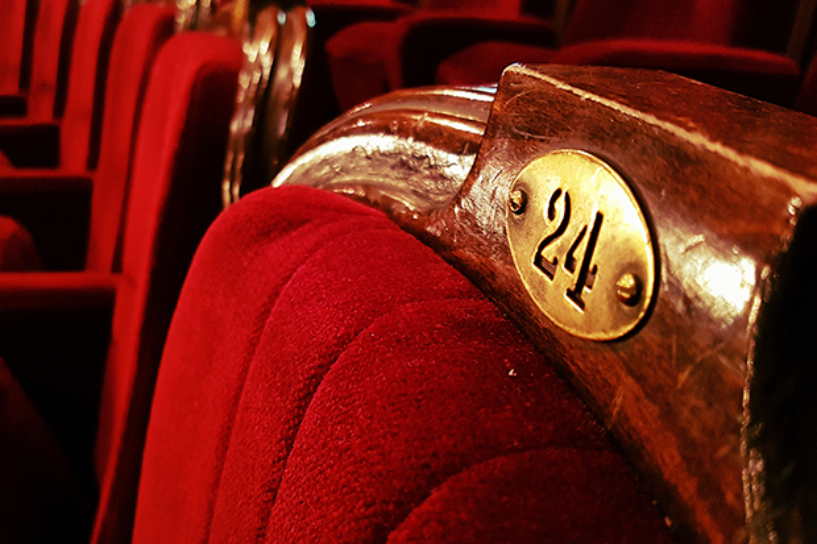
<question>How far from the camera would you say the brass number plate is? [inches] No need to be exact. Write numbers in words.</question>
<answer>seven inches</answer>
